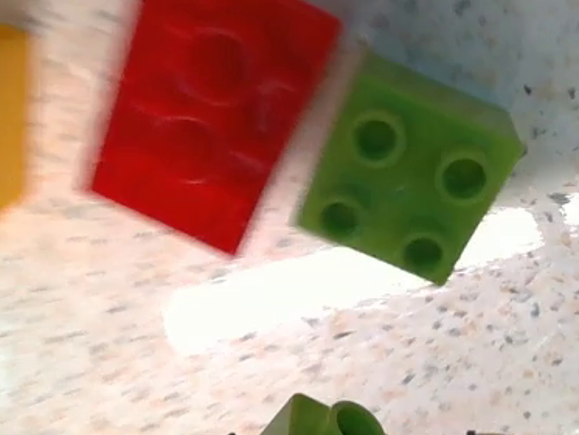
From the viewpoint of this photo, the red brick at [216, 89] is 4.0 in away.
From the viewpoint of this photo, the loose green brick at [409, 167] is 4.0 in away.
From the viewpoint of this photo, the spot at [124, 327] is 6.3 in away.
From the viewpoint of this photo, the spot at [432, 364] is 5.7 in away.
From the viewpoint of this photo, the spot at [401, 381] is 5.9 in away.
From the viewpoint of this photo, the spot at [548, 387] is 5.6 in away.
